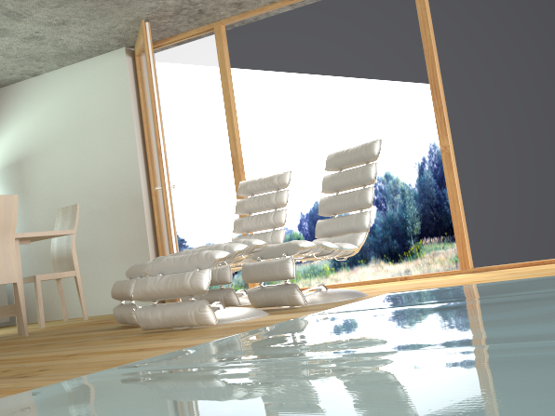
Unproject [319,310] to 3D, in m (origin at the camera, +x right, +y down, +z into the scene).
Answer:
(0.23, 0.54, 4.46)

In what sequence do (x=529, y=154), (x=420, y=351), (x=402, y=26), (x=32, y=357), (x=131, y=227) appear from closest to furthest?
1. (x=420, y=351)
2. (x=32, y=357)
3. (x=529, y=154)
4. (x=402, y=26)
5. (x=131, y=227)

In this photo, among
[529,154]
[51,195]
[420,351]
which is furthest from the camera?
[51,195]

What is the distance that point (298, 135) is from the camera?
688 cm

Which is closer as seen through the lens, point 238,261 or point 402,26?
point 238,261

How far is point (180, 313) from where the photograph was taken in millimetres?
4324

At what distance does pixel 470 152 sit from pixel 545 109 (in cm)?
61

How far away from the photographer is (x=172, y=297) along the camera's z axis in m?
4.41

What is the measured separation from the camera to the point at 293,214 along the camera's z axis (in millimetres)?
6924

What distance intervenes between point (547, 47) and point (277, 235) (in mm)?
2391

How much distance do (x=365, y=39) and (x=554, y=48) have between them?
1473 millimetres

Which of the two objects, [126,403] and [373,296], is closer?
[126,403]

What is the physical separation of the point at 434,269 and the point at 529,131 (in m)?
1.25

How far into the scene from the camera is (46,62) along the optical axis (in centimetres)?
781

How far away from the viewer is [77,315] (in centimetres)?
800

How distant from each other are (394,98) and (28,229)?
13.4ft

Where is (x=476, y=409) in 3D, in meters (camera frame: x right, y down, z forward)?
(0.34, 0.35, 1.46)

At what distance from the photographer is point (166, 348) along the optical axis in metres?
3.46

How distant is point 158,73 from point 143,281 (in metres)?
20.0

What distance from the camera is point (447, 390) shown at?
5.51 ft

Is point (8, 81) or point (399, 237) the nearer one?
point (399, 237)

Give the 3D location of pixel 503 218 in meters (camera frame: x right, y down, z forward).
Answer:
(1.63, 0.07, 6.03)

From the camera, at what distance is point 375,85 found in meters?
6.51
